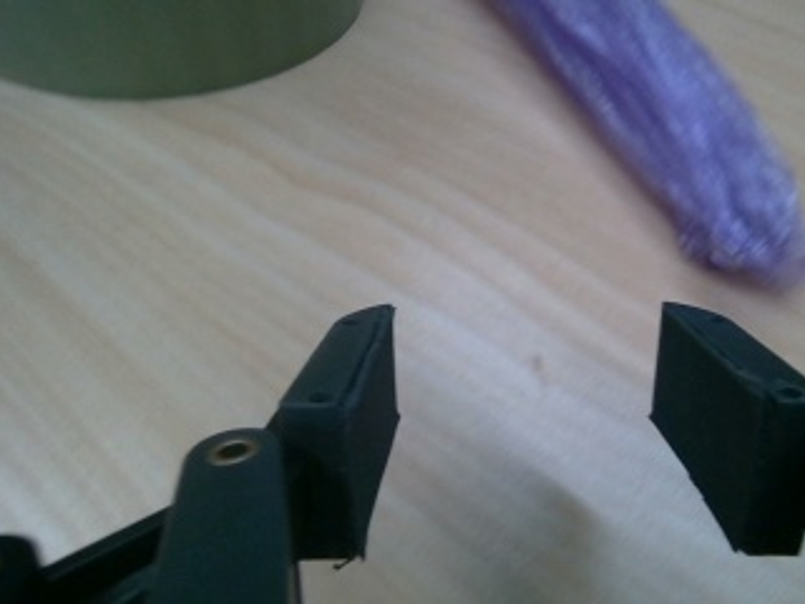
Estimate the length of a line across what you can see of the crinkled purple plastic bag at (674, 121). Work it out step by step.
Actual span ≈ 4.4 cm
Edge pixels: (623, 160), (728, 81)
Span in the image = √((728 − 623)² + (160 − 81)²) = 131 px
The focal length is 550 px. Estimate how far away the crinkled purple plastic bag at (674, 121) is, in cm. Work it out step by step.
Depth = focal length × actual span / span in the image = 550 × 4.4 / 131 = 18.5 cm
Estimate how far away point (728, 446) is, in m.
0.077
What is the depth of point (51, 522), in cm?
11.2
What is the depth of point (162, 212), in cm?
16.3
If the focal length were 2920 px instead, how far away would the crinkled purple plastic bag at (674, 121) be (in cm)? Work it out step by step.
Depth = focal length × actual span / span in the image = 2920 × 4.4 / 131 = 98.1 cm
